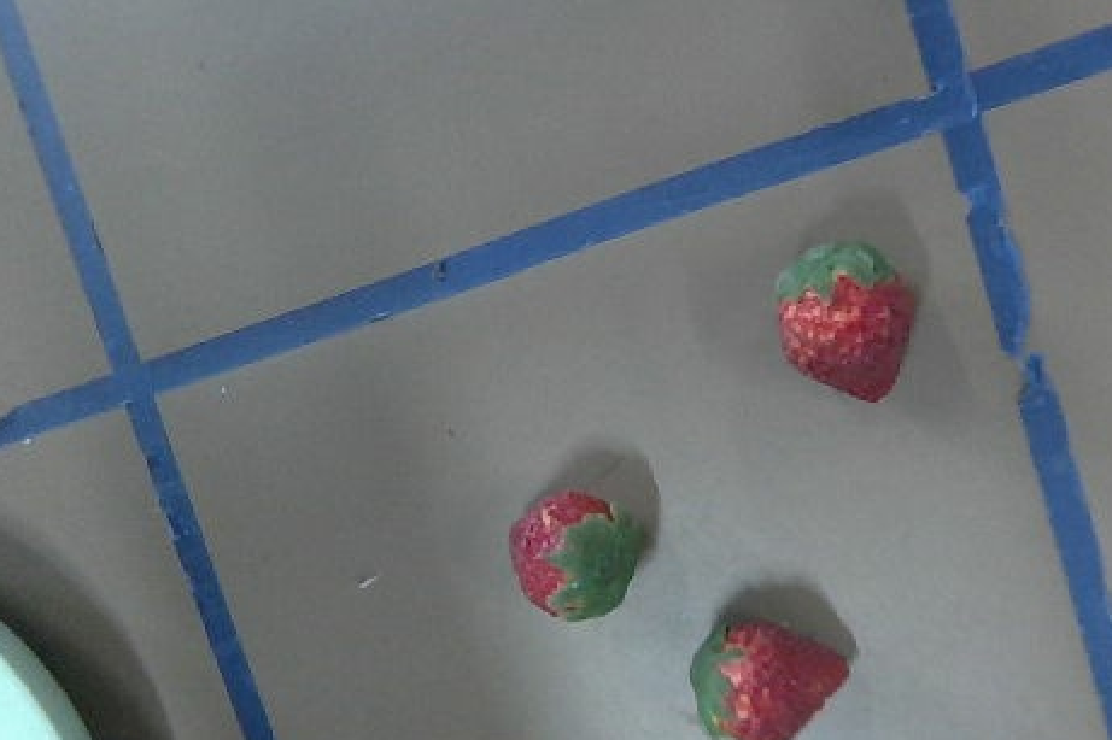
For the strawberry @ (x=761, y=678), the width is 33 millimeters.
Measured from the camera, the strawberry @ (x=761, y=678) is 272 millimeters away.
